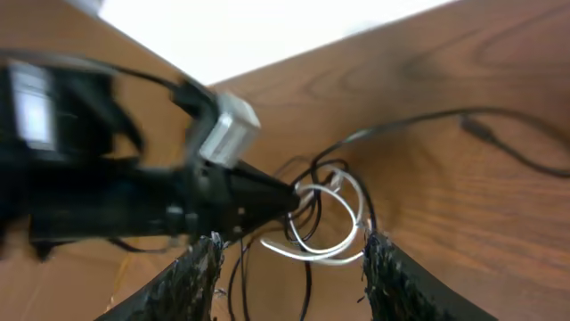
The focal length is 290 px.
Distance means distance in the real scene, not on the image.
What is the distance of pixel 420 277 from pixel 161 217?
0.611ft

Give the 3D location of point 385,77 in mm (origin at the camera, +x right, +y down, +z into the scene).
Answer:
(156, -124, 437)

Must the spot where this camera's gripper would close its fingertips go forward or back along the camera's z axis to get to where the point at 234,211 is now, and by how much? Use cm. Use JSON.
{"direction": "forward", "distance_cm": 13.0}

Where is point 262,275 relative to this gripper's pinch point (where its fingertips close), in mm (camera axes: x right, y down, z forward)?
(-31, 146, 352)

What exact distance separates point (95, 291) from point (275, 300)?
0.664m

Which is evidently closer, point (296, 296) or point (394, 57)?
point (296, 296)

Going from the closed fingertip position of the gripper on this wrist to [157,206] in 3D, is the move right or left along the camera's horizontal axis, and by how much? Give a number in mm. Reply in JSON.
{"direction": "left", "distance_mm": 91}

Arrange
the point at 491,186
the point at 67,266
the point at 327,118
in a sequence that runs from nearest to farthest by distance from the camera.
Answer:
the point at 491,186 < the point at 327,118 < the point at 67,266

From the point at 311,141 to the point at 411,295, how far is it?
1.426ft

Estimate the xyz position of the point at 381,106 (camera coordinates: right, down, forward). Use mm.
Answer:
(144, -76, 418)

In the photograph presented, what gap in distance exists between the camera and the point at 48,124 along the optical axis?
17.5cm

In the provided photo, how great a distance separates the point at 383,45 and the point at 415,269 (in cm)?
46.5

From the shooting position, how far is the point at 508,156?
0.282m

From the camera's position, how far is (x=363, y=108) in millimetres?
442

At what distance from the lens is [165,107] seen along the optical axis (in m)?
0.904

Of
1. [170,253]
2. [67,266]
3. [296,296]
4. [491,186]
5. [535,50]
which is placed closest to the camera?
[491,186]

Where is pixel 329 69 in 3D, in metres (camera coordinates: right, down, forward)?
(0.088, -0.167, 0.541)

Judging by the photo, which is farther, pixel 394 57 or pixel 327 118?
pixel 327 118

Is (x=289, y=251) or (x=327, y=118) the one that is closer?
(x=289, y=251)

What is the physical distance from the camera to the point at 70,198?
0.192 meters

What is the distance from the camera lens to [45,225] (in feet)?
0.612

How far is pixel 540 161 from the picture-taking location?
0.862 ft

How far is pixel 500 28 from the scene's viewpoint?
341 mm

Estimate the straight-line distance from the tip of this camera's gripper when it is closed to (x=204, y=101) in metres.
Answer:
0.135

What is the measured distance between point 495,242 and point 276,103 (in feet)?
1.507

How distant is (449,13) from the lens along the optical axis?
1.313ft

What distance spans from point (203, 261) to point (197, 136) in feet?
0.420
